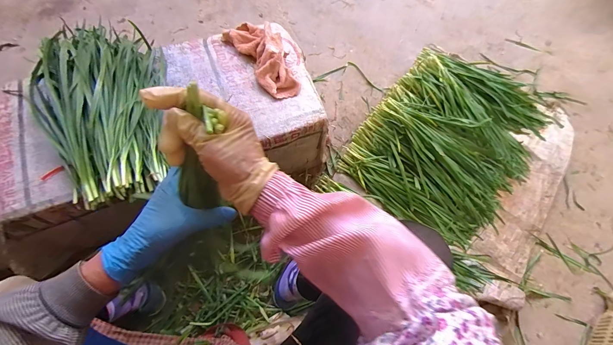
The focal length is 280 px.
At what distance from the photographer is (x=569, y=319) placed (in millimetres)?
748

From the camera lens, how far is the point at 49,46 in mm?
606

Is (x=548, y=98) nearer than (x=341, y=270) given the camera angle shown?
No

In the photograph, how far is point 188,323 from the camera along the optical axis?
0.666 meters

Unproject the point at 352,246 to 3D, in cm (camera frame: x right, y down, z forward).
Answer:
(4.2, 6.8, 25.9)

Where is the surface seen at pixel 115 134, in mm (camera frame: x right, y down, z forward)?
(-335, -66, 499)

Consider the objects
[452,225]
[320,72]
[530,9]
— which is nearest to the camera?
[452,225]

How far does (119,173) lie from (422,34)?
3.757 feet

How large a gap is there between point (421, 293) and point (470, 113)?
2.631 ft

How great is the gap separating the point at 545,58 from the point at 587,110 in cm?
25.9

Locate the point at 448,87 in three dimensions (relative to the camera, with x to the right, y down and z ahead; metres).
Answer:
(0.440, -0.264, 0.880)

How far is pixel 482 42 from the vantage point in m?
1.134

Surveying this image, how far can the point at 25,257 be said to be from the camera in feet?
1.820

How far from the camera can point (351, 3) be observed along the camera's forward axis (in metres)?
1.182

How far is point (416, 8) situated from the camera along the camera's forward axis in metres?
1.191

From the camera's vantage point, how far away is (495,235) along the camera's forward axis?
2.683 feet

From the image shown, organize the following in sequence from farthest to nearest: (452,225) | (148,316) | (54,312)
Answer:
(452,225) → (148,316) → (54,312)

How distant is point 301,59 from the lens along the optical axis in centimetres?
70.4

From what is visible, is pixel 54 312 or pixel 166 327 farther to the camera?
pixel 166 327

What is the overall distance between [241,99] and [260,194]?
429 millimetres

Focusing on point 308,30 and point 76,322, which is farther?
point 308,30

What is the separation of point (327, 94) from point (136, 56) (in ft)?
1.880

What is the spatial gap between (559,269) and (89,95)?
1.217 m
